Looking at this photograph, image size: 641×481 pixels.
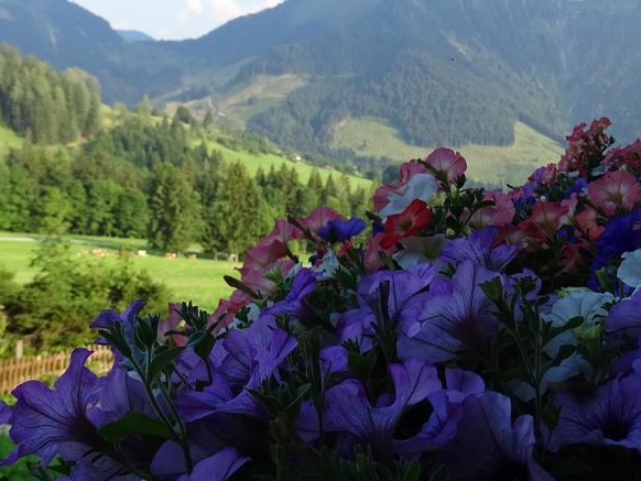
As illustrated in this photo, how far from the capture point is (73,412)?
0.49m

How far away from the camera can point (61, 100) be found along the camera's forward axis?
74558 mm

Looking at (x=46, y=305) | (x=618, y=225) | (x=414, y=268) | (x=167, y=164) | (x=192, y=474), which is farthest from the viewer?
(x=167, y=164)

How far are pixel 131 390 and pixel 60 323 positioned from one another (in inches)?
568

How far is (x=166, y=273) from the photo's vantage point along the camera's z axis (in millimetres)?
30376

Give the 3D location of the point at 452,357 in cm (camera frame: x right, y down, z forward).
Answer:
(10, 9, 52)

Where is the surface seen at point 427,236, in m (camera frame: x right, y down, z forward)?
(0.13, -0.01, 0.88)

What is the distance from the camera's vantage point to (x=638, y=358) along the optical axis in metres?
0.46

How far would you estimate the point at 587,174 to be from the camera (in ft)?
7.75

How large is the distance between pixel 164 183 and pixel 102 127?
39486 mm

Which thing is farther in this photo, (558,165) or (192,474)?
(558,165)

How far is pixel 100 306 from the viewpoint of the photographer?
14.6m

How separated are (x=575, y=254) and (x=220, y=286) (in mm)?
26751

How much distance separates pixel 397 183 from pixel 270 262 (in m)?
0.23

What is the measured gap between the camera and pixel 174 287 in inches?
1034

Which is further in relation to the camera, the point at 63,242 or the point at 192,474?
the point at 63,242

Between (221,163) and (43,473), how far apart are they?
196 feet

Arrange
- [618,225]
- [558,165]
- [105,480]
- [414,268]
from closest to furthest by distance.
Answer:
[105,480], [414,268], [618,225], [558,165]

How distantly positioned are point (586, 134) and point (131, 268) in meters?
14.1

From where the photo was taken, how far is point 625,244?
867 millimetres

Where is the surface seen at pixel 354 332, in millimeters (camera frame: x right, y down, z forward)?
(27, 74, 569)

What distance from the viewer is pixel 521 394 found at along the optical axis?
494 mm

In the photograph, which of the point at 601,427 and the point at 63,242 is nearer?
the point at 601,427
